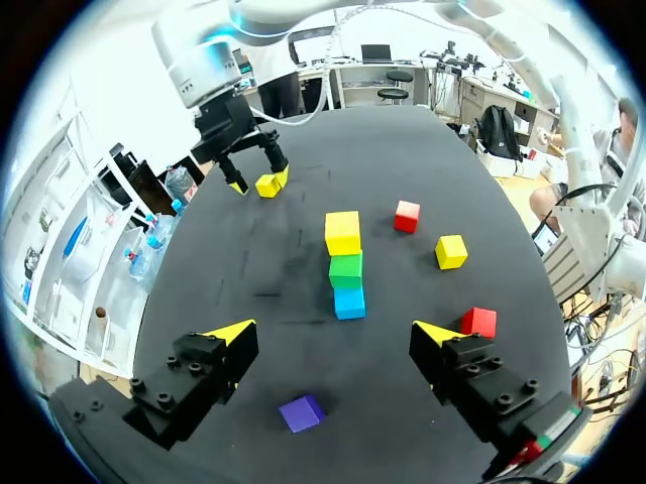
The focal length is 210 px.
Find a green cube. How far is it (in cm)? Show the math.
Location: (346, 267)
Endpoints: (345, 255), (345, 288)
Size in pixels = 288 - 255 = 33 px
True size ≈ 3.3 cm
Distance = focal length * true size / size in pixels = 210 * 3.3 / 33 = 21.0 cm
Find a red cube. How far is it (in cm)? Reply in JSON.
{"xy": [407, 216], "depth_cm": 26.0}
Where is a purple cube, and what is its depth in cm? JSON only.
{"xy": [304, 413], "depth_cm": 14.7}
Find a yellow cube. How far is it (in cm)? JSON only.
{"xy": [451, 254], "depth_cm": 21.8}
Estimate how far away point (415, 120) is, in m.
0.51
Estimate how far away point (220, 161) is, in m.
0.30
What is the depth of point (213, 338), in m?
0.07
